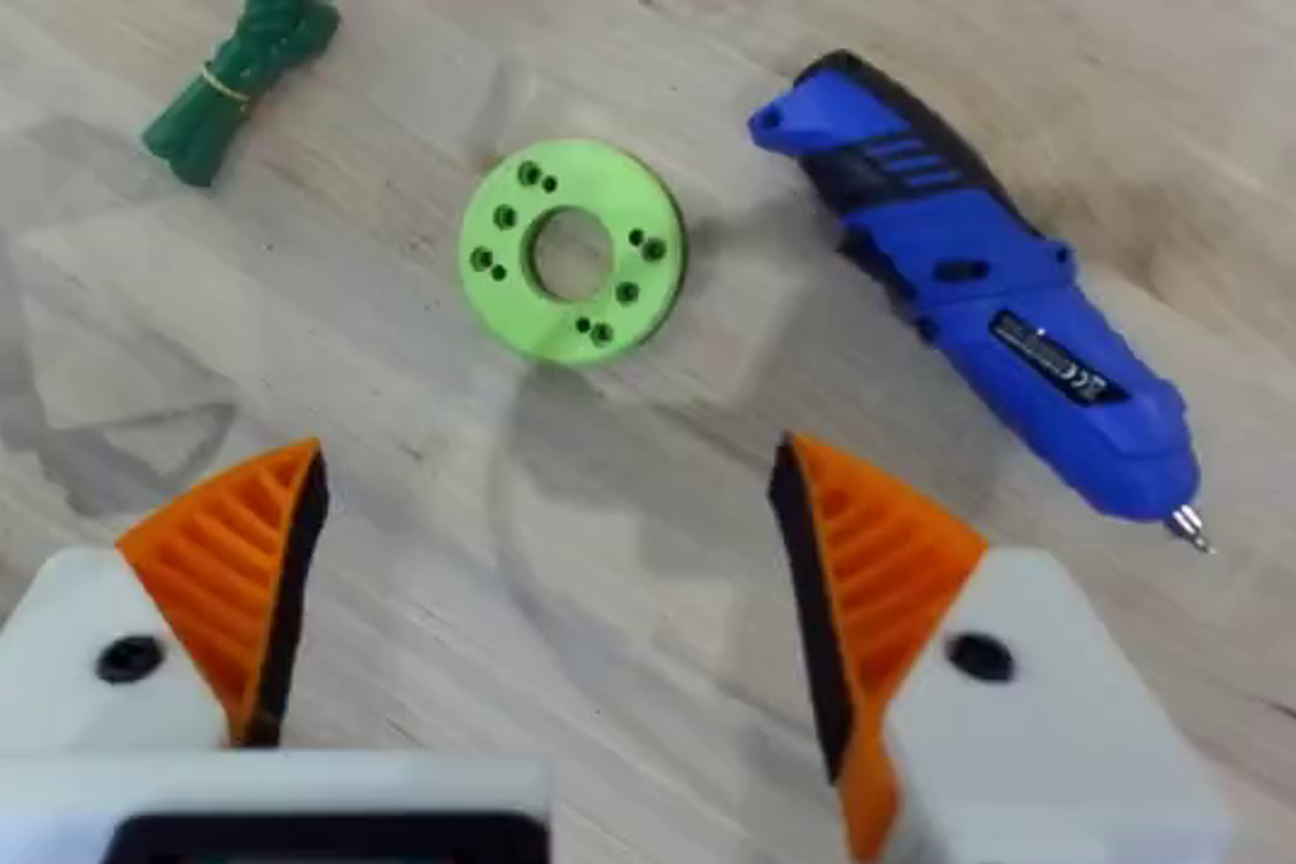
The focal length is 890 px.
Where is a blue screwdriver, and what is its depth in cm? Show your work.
Pixel: (984, 277)
Edge pixels: (791, 82), (1192, 498)
Apparent size = sqrt((1192 - 791)**2 + (498 - 82)**2) = 578 px
True size ~ 20.2 cm
Distance from the camera = focal length * true size / apparent size = 890 * 20.2 / 578 = 31.1 cm
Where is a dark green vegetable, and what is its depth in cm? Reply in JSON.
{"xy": [241, 88], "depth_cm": 36.7}
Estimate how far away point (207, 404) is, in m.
0.417
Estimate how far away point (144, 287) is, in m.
0.412
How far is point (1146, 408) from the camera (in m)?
0.304
